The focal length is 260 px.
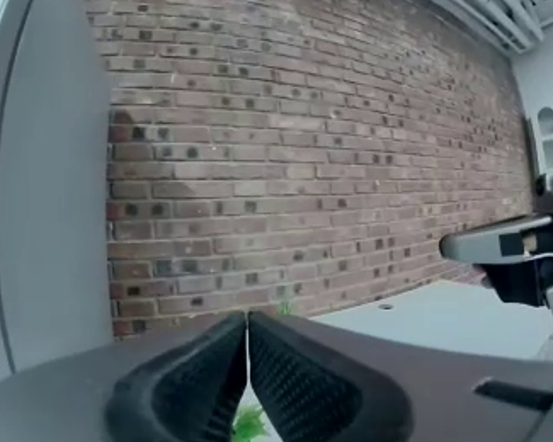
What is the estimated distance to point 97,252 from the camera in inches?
19.54

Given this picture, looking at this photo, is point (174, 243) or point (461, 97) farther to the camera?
point (461, 97)

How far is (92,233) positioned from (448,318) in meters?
1.07

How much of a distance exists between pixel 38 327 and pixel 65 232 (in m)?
0.16

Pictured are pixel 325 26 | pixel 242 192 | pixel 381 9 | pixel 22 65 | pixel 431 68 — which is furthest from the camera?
pixel 431 68

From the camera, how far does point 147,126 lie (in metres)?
0.67

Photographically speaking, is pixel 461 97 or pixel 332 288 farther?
pixel 461 97

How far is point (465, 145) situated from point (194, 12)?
1.57 metres

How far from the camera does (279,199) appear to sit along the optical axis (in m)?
0.85

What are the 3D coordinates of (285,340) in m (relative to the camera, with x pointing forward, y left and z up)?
(0.087, -0.004, -0.042)

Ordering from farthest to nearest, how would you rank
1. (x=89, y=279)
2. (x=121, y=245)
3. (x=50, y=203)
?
(x=121, y=245) > (x=89, y=279) > (x=50, y=203)

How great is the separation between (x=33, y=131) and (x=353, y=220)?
96.3cm

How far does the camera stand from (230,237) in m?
0.78

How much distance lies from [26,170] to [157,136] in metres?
0.54

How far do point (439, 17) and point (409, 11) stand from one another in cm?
39.9

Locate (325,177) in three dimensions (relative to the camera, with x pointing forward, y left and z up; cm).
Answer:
(92.1, -18.0, 15.5)

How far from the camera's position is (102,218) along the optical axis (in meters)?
0.55

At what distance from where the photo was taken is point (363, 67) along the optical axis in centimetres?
100.0

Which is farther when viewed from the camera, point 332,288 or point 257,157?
point 332,288

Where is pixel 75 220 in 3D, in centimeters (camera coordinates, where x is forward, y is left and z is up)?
(35.3, 33.2, -0.6)

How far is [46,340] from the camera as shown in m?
0.22

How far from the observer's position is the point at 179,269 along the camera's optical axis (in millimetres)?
723

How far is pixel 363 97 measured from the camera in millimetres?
996
